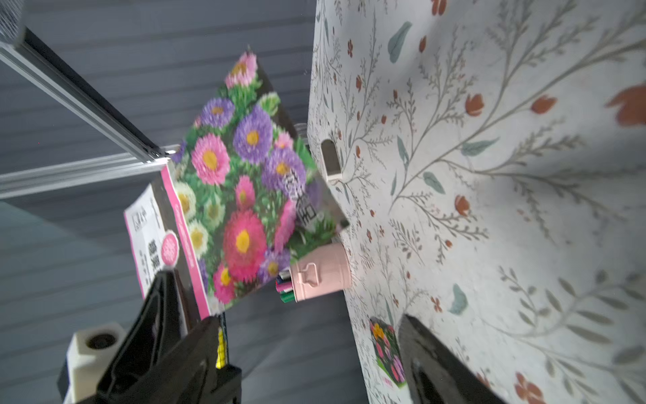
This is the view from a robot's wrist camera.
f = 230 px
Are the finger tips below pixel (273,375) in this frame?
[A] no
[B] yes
[A]
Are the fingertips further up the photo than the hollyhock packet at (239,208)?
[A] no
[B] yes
[A]
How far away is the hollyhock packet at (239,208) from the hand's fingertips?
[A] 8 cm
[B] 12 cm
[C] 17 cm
[A]
